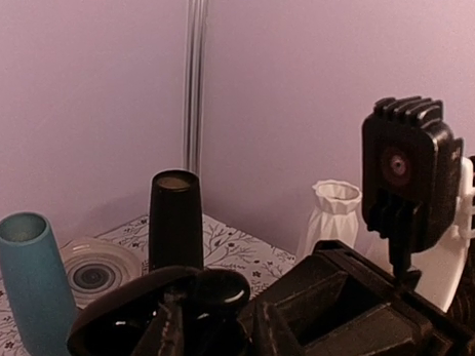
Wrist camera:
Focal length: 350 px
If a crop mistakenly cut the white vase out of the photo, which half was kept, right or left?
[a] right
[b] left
[b] left

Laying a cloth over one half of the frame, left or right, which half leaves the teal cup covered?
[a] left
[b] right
[a] left

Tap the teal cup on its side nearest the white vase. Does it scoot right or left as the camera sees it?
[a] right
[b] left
[b] left

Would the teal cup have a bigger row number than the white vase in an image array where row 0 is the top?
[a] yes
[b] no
[a] yes

